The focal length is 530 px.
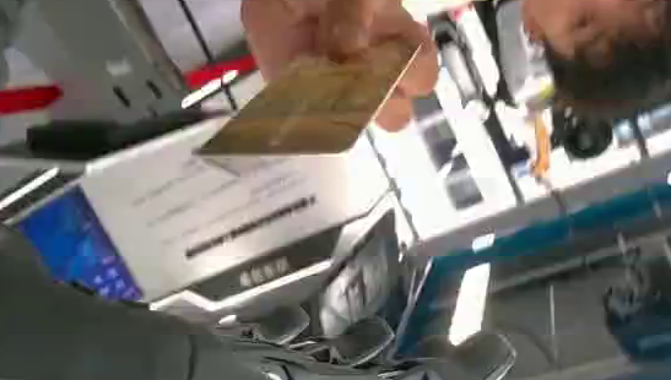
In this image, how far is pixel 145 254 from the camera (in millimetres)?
6022

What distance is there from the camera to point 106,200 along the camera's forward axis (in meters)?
6.105

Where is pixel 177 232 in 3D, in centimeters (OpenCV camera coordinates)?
(-172.9, 46.8, 584.2)

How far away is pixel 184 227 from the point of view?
5796 millimetres

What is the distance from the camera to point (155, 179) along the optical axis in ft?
19.132

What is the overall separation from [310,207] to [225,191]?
96.7 cm

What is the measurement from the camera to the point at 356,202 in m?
5.109

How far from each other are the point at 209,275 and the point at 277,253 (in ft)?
2.931

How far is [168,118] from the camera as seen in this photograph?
1168 millimetres

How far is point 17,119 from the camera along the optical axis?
1.129 meters

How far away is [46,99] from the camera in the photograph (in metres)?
1.108

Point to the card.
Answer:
(313, 106)

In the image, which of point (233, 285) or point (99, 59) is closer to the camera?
point (99, 59)

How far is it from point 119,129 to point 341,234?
4171 mm

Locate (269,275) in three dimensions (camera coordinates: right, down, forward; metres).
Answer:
(-0.682, 0.885, 5.477)

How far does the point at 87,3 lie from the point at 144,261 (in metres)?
5.296
